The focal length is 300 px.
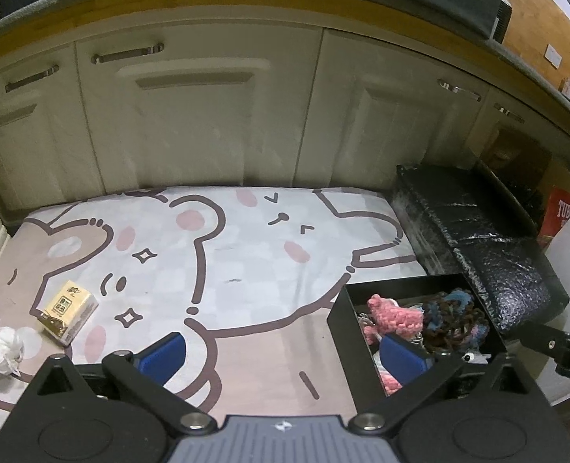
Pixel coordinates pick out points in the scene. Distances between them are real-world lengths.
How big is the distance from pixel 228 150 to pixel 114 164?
199mm

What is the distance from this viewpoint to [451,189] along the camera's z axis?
1.569 feet

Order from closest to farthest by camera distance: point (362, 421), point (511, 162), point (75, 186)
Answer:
point (362, 421) → point (75, 186) → point (511, 162)

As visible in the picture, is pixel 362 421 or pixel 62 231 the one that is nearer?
pixel 362 421

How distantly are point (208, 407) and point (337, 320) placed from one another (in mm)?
172

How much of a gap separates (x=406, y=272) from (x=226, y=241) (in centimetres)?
28.0

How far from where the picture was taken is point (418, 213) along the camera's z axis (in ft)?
1.508

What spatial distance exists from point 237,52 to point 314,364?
413mm

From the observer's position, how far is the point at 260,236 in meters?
0.443

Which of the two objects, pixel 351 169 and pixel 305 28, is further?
pixel 351 169

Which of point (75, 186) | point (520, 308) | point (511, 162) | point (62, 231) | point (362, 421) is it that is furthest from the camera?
point (511, 162)

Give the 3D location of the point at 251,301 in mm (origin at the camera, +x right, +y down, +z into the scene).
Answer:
(-41, 86, 356)

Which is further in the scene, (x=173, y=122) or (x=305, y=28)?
(x=173, y=122)

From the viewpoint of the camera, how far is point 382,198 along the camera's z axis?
1.857ft

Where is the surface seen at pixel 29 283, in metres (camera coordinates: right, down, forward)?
(-0.389, 0.064, 0.318)

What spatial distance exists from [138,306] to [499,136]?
760 millimetres

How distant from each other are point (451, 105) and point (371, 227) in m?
0.287

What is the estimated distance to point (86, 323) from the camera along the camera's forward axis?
294 mm

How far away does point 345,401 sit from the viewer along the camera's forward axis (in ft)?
0.890

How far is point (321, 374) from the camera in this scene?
0.962ft

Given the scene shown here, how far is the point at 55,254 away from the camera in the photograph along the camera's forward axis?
1.193ft

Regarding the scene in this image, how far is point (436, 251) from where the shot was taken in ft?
1.379

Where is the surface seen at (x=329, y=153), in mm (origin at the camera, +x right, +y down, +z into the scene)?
(79, -140, 507)
